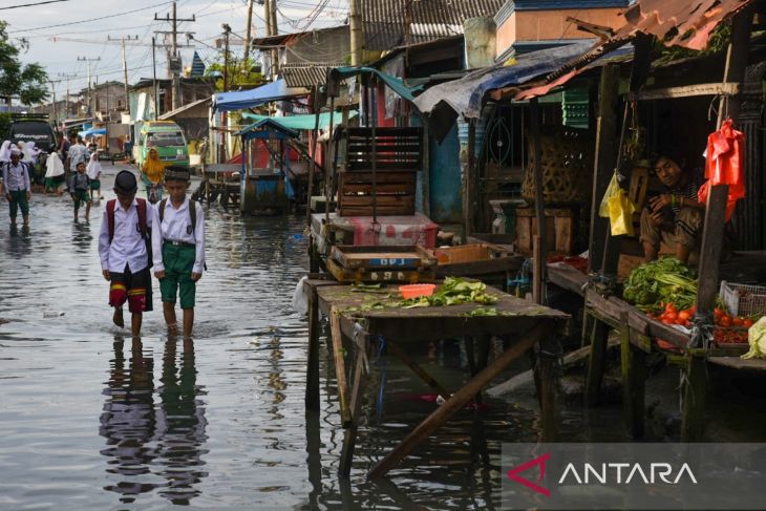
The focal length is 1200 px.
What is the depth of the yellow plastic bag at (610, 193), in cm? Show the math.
Edges: (618, 174), (600, 217)
Physical size: about 37.4 cm
Apparent size = sqrt((618 - 600)^2 + (217 - 174)^2) = 47 px
Distance = focal length * physical size / apparent size = 1200 * 37.4 / 47 = 954.9 cm
